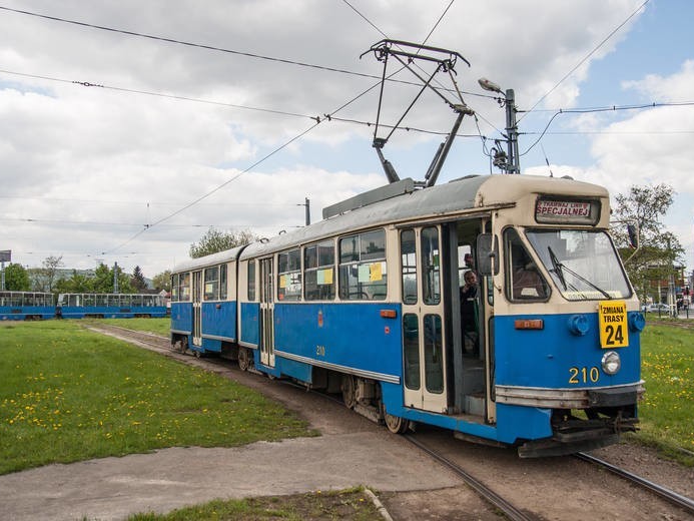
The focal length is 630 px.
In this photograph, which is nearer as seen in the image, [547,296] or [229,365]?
[547,296]

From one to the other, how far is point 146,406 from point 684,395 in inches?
353

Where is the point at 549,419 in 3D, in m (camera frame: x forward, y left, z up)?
(6.24, -2.03, -1.59)

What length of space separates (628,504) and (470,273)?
3322mm

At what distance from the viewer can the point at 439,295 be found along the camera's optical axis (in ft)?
24.5

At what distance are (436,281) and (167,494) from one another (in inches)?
147

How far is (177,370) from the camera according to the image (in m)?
15.1

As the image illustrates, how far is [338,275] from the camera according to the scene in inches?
377

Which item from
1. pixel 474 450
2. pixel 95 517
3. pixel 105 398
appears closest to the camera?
pixel 95 517

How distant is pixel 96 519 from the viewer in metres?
5.14

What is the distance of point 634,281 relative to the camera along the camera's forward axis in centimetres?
2493

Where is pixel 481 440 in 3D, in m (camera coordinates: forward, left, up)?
(7.04, -1.51, -2.03)

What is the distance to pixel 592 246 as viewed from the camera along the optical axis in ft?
22.8

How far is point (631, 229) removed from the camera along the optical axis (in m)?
7.55

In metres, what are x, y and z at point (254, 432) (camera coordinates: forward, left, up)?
(8.70, 1.27, -2.38)

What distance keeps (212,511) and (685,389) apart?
9.24 meters

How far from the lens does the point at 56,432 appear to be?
8.27 metres

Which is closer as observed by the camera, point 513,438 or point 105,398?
point 513,438

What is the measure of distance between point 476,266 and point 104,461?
4.91m

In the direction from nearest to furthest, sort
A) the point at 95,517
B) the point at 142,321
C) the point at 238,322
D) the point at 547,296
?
the point at 95,517
the point at 547,296
the point at 238,322
the point at 142,321

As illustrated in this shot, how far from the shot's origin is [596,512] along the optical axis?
5452 millimetres

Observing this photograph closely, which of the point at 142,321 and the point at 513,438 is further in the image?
the point at 142,321

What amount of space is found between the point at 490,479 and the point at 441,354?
1.55 meters
